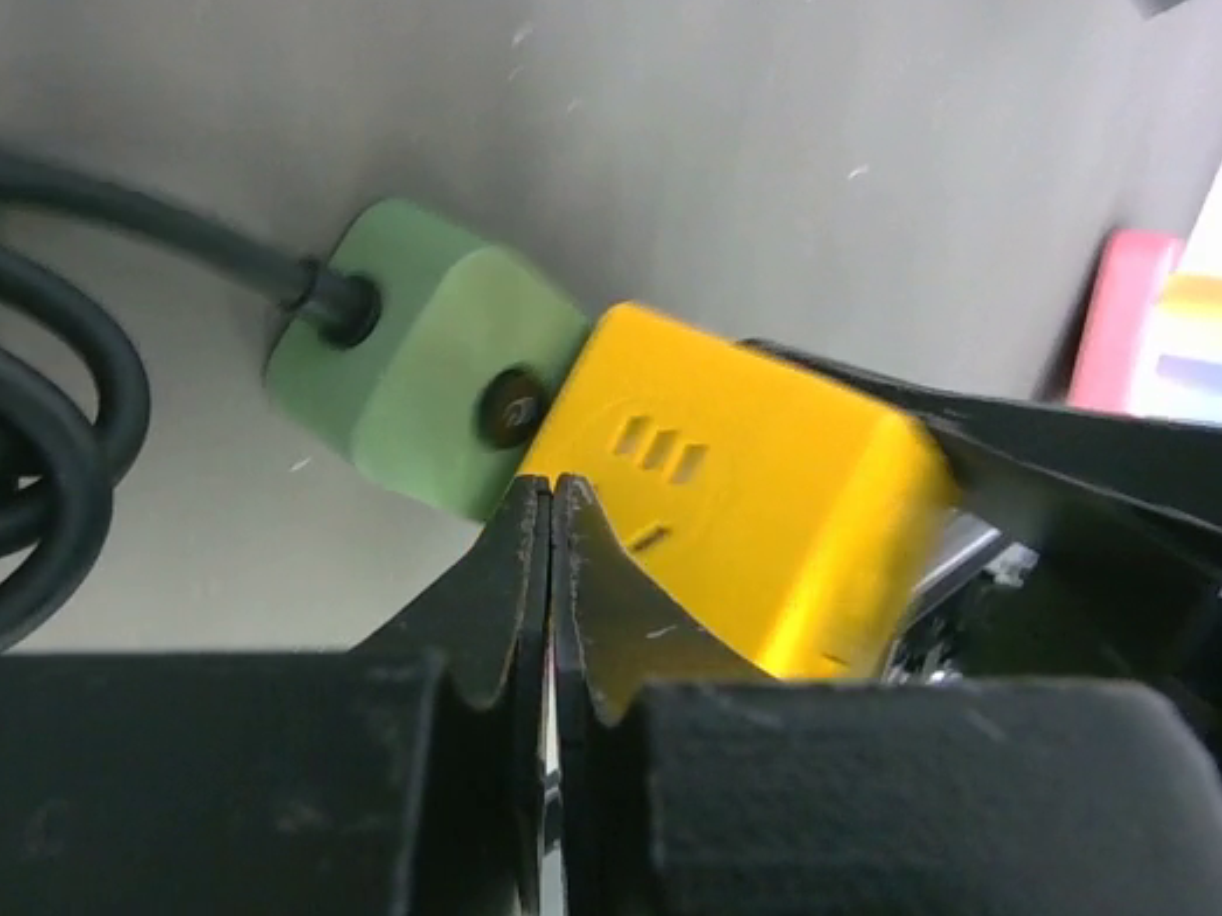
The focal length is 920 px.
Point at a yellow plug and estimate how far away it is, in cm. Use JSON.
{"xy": [769, 494], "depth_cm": 14.7}
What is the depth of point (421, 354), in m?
0.151
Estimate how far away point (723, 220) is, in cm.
24.4
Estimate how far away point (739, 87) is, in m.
0.227
